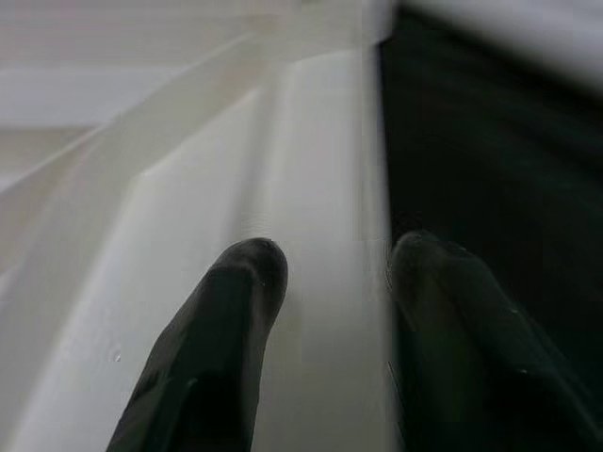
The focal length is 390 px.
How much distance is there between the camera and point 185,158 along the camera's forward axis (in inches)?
7.04

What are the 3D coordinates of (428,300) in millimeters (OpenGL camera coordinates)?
(24, -15, -77)

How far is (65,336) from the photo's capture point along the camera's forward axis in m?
0.130

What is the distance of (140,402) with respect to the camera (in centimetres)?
5.9

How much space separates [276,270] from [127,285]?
0.243 ft

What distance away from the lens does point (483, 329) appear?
0.061 metres

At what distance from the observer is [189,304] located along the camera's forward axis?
6.8 centimetres

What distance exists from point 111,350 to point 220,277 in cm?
7.0

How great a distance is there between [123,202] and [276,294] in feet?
0.348

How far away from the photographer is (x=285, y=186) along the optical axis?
0.155 meters

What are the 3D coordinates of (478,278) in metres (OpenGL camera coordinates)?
(0.032, -0.010, -0.071)

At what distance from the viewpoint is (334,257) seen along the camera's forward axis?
12.6 centimetres

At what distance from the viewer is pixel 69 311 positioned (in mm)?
134

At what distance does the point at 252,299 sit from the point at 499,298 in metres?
0.044

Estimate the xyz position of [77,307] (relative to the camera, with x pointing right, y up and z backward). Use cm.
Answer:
(-8.1, -2.9, -13.5)

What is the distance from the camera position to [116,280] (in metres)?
0.141
